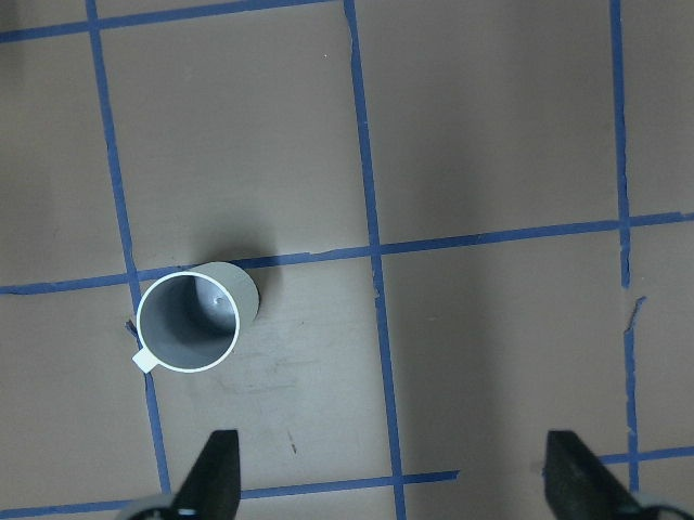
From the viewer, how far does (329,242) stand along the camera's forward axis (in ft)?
1.600

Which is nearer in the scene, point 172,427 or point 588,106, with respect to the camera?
point 588,106

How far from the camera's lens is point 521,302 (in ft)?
1.613

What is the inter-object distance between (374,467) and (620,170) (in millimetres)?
378

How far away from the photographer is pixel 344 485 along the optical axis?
1.696 ft

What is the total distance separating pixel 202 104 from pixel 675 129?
0.445 meters

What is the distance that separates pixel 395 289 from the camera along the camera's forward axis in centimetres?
49.2

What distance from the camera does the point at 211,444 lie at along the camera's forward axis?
134 millimetres

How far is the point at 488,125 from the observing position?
472mm

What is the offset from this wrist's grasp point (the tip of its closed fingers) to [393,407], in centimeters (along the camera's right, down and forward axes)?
(3.1, 8.9, 34.5)

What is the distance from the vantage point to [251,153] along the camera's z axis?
479 mm

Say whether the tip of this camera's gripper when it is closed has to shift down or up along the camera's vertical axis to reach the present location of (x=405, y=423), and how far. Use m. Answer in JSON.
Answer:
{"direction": "down", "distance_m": 0.105}

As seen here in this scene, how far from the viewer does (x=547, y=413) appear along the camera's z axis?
504 millimetres

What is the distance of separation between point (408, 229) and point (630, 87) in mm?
244

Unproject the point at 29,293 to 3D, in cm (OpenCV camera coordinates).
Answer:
(-31.8, 3.1, 49.8)

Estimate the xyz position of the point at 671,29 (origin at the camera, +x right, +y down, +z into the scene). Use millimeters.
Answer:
(296, -214, 460)

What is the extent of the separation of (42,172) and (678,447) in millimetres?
686

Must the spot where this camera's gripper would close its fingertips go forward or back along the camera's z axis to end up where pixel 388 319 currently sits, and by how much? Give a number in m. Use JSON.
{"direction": "forward", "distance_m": 0.335}

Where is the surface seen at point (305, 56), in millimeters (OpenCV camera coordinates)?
(-41, -191, 467)

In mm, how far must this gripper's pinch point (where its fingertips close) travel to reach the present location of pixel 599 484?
64

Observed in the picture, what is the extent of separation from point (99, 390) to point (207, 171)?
24.8 cm

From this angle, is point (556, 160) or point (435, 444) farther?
point (435, 444)

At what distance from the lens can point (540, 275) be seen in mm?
488

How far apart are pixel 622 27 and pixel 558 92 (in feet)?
0.266
